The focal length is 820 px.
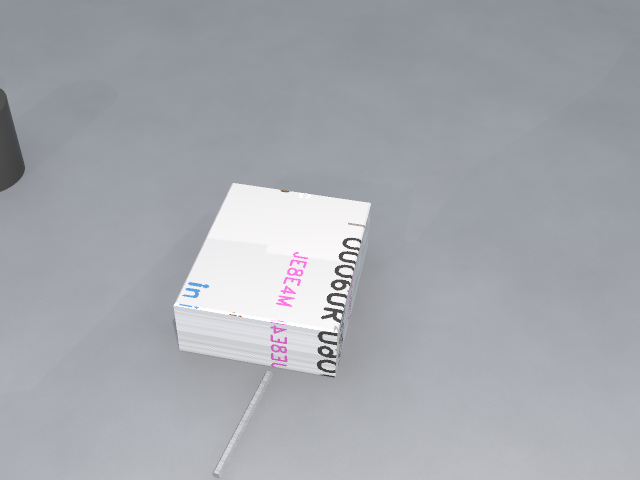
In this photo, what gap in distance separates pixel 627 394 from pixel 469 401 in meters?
0.07

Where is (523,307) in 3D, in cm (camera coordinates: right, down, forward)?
(9.6, 3.2, 38.5)

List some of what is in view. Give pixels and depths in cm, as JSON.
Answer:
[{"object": "box", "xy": [275, 280], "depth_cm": 35.3}]

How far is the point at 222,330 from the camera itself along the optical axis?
345 mm

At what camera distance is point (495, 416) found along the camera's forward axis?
0.34m

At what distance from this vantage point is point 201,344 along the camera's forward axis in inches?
13.94

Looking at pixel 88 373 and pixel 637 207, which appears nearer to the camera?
pixel 88 373

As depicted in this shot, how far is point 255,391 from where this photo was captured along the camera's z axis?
342 millimetres

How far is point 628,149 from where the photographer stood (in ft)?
1.59

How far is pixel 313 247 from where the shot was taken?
36.9 cm

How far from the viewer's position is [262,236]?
0.37 metres

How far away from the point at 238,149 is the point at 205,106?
0.170 feet

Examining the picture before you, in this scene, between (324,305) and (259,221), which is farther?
(259,221)

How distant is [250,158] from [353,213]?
0.10m

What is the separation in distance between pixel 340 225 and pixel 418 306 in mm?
53

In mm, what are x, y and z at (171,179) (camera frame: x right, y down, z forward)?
(-82, -34, 454)

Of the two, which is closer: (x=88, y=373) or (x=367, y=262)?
(x=88, y=373)

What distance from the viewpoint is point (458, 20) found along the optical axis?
609 millimetres
